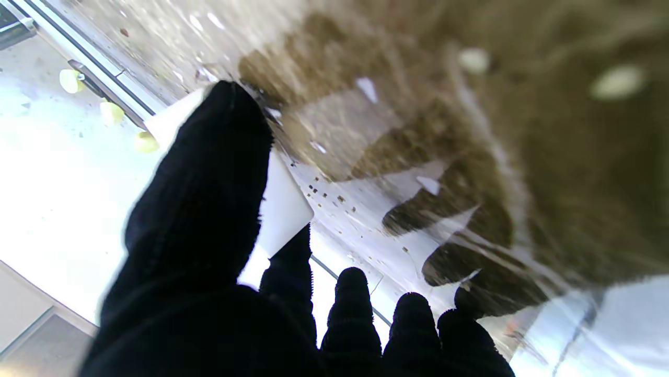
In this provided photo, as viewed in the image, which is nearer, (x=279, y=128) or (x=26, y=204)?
(x=279, y=128)

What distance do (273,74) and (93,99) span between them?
2.236 ft

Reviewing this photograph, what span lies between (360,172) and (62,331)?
26.39 inches

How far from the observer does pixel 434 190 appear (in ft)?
0.21

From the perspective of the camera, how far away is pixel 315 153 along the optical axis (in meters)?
0.10

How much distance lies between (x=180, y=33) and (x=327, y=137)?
6.7 cm

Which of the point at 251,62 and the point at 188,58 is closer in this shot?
the point at 251,62

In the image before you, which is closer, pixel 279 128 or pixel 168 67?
pixel 279 128

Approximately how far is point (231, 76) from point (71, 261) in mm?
614

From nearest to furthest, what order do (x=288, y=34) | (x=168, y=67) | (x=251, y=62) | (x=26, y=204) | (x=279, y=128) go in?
(x=288, y=34)
(x=251, y=62)
(x=279, y=128)
(x=168, y=67)
(x=26, y=204)

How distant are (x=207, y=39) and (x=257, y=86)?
1.9cm

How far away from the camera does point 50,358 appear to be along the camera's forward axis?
1.547 feet

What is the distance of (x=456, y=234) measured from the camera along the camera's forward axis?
74 mm

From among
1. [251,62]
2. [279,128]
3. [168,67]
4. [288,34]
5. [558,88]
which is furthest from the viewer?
[168,67]

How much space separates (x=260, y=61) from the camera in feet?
0.23

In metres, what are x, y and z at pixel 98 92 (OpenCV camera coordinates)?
(-0.465, -0.194, 0.546)

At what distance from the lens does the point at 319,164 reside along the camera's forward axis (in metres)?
0.11

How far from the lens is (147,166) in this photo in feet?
1.86

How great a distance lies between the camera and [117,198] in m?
0.54

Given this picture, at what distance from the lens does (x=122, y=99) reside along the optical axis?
1.811 ft

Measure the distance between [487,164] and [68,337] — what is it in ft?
2.31

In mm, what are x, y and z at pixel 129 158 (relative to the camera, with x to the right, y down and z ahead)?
(-411, -68, 557)

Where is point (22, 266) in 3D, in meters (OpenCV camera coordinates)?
(-0.535, 0.125, 0.472)
